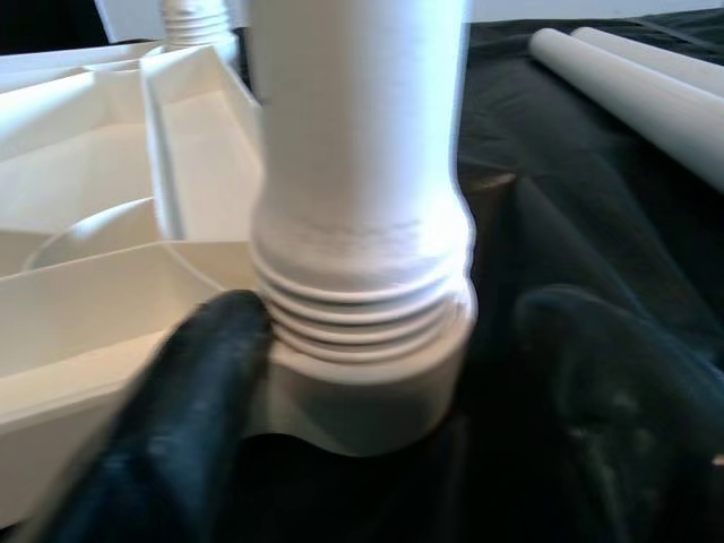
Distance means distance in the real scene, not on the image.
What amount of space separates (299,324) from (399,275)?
0.019 metres

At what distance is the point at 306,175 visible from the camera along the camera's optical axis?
0.071 meters

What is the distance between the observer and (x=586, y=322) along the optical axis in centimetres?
7.8

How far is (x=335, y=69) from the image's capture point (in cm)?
6.1

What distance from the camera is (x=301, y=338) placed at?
0.256 feet

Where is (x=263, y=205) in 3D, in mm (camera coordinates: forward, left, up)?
(78, 17, 10)

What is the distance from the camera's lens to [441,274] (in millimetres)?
74

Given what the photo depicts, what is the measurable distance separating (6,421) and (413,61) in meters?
0.093

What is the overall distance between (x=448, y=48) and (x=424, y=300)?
3.7 centimetres

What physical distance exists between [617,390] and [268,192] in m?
0.062

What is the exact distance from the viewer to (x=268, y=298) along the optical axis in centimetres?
8.0

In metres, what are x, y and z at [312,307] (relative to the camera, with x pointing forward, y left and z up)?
(0.074, 0.008, -0.007)

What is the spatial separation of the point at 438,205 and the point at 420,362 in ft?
0.092

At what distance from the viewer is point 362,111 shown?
0.063 meters

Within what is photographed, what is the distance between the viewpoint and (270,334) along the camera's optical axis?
0.261ft

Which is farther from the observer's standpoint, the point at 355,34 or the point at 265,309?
the point at 265,309

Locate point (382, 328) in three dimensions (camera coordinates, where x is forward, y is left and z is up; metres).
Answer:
(0.073, -0.003, -0.010)

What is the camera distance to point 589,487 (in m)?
0.072
